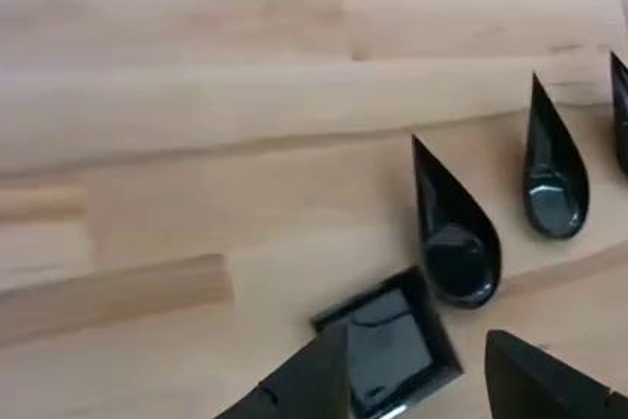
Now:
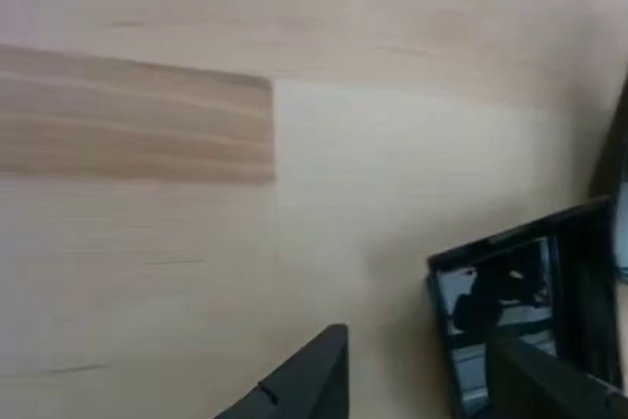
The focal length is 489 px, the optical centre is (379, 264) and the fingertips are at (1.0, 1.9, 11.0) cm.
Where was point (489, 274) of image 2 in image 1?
[363, 315]
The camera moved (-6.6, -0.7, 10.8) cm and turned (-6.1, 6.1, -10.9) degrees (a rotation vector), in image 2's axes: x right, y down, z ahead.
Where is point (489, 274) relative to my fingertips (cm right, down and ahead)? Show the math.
Same point in image 1: (363, 315)
Lens distortion: small
With the camera's turn undone = (363, 315) rotated by (6.1, -6.1, 10.9) degrees = (306, 254)
Shift in x = 306 - 489 = -183 px
Pixels from centre = 306 - 379 = -73 px
Depth = (focal length × move right - pixels from centre × move ahead) / shift = (489 × (-6.6) - (-73) × 10.8) / (-183) = (-3227.4 - (-788.4)) / (-183) = -2439 / (-183) = 13.3 cm
Right of the camera = (x - centre x) × depth / focal length = (489 - 379) × 13.3 / 489 = 3.0 cm
Down from the camera = (y - centre y) × depth / focal length = (274 - 264) × 13.3 / 489 = 0.3 cm
Offset = (right, down, depth) - fingertips = (3.0, 0.3, 13.3) - (1.0, 1.9, 11.0) = (2.0, -1.6, 2.3) cm
Between the fingers? no
